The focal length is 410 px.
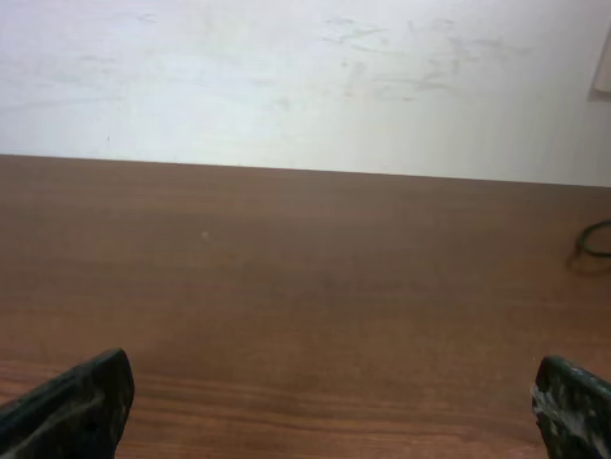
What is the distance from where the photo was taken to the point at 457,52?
52.3 cm

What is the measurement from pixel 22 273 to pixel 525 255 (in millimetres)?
507

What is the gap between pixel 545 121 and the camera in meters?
0.554

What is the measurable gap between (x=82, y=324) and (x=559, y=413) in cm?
35.7

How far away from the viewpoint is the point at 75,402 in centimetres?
7.7

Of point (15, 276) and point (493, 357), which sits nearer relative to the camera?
point (493, 357)

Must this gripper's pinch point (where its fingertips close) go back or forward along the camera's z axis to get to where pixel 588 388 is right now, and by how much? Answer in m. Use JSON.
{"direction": "back", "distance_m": 0.021}

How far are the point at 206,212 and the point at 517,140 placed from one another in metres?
0.442

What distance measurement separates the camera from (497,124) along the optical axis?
563 millimetres

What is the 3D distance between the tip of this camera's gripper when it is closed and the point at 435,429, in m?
0.209

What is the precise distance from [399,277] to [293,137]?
0.293 m

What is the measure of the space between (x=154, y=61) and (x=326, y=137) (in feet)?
0.831

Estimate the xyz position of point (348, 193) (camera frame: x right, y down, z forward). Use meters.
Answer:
(0.059, -0.050, 0.565)

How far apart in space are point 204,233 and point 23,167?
13.54 inches

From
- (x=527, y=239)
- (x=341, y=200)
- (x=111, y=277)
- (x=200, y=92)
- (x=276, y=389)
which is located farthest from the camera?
(x=200, y=92)

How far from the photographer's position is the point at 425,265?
1.377 ft

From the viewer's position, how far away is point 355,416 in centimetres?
27.3

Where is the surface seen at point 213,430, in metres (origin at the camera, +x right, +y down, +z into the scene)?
(-0.058, 0.127, 0.267)

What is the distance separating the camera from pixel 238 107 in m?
0.591

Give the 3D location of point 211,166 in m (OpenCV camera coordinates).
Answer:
(-0.140, -0.096, 0.638)

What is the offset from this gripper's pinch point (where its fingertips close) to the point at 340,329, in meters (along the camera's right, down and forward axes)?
(0.022, 0.049, 0.248)

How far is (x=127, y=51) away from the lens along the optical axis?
0.568 m

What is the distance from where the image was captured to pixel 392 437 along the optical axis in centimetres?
25.9

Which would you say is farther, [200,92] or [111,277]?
[200,92]

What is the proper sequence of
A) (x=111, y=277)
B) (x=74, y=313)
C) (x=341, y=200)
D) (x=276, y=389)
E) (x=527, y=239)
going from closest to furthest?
(x=276, y=389)
(x=74, y=313)
(x=111, y=277)
(x=527, y=239)
(x=341, y=200)

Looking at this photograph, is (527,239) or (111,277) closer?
(111,277)

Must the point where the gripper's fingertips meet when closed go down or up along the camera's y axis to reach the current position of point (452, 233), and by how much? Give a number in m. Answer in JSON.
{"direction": "up", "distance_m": 0.029}
